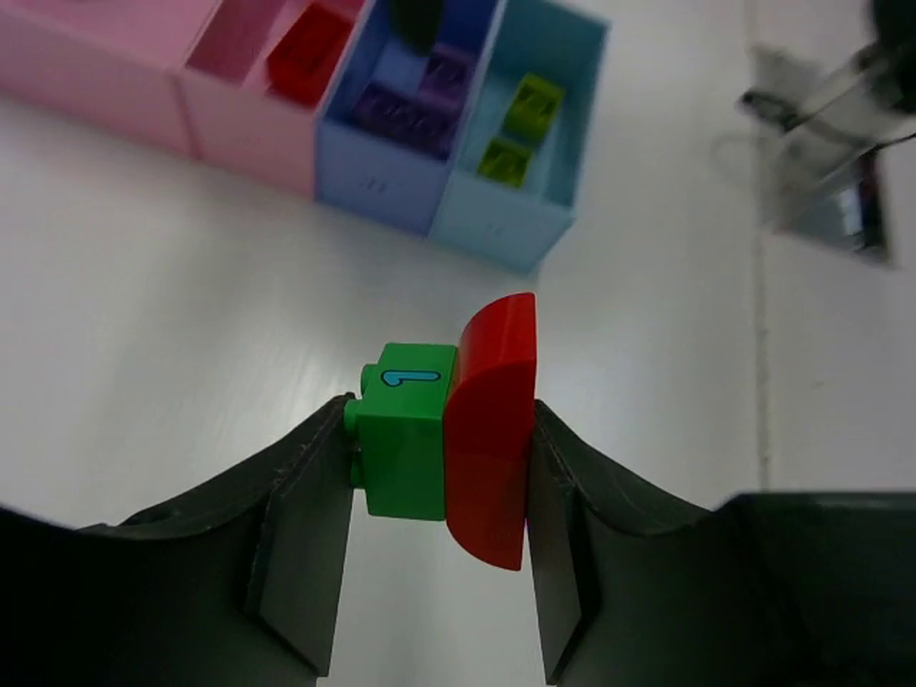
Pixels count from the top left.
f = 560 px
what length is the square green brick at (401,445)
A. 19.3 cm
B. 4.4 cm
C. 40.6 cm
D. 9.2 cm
B
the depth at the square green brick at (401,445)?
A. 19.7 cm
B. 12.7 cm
B
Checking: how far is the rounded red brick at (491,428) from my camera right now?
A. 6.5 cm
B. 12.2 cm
B
